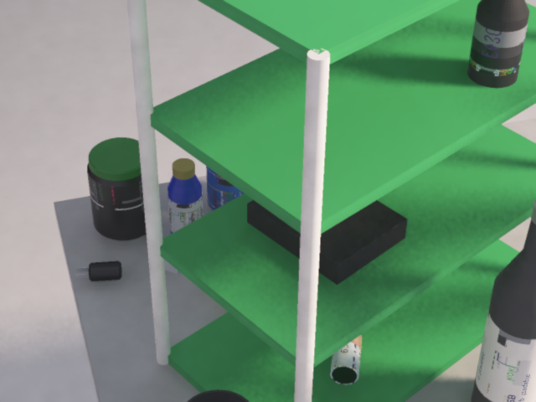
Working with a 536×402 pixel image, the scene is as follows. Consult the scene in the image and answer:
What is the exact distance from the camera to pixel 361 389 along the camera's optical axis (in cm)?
124.4

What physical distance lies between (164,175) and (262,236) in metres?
1.655

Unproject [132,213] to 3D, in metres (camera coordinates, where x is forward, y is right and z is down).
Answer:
(1.429, -0.181, 0.016)

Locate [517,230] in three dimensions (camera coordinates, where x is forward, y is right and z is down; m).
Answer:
(1.487, 0.349, 0.041)

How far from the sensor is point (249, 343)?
4.257 feet

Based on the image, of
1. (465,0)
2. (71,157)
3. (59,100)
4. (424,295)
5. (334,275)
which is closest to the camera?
(334,275)

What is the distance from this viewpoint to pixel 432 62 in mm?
1140

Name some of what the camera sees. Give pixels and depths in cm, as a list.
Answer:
- charger (101,271): 138.7 cm
- jar (116,188): 139.8 cm

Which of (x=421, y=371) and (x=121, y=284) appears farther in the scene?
(x=121, y=284)

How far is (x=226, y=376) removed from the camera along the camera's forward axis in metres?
1.257

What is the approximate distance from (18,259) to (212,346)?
137.0 centimetres

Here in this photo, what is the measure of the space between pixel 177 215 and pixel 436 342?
38.2 cm

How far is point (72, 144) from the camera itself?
9.572 feet

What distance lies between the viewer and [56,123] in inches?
117.86

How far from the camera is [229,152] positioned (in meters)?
1.013

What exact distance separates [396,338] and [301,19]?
0.563 m

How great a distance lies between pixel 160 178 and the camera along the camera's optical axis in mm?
2803

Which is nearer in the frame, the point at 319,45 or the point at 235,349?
the point at 319,45
